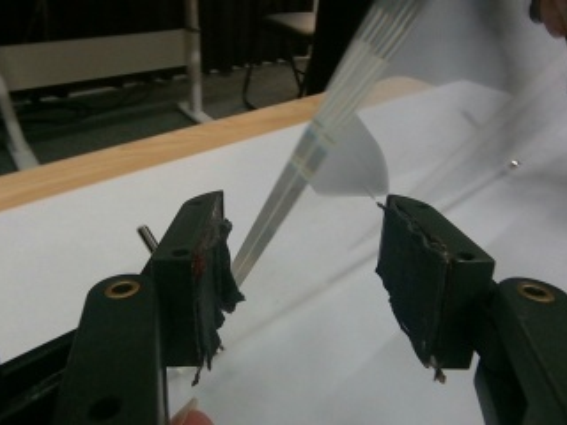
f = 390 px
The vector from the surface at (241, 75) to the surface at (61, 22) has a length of one hundred fifteen centimetres.
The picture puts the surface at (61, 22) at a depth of one hundred sixty-six centimetres.
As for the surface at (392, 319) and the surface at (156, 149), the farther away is the surface at (156, 149).
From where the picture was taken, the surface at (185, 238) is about eight centimetres away.
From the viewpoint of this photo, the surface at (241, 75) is two hundred fifty-seven centimetres away.
